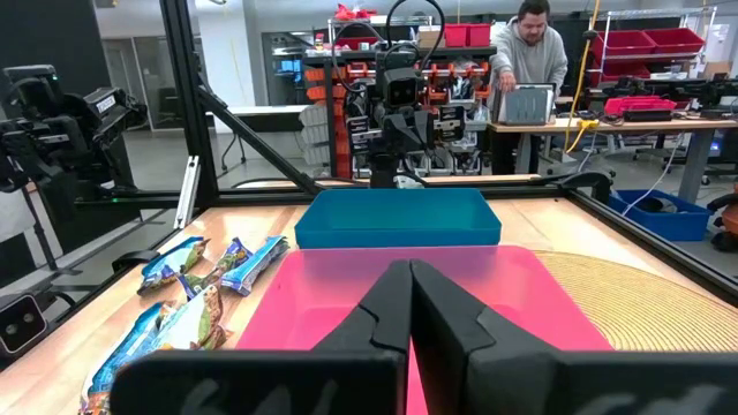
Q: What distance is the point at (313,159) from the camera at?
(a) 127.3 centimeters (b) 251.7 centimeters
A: b
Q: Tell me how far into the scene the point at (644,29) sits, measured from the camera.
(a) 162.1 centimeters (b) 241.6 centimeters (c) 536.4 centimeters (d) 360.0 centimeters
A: d
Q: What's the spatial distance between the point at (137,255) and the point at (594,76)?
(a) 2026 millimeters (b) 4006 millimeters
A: b
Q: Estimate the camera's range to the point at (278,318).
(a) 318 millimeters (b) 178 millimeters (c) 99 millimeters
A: a
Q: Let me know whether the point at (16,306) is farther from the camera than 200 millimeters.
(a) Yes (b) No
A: a
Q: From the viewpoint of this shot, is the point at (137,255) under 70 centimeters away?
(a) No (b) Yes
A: b
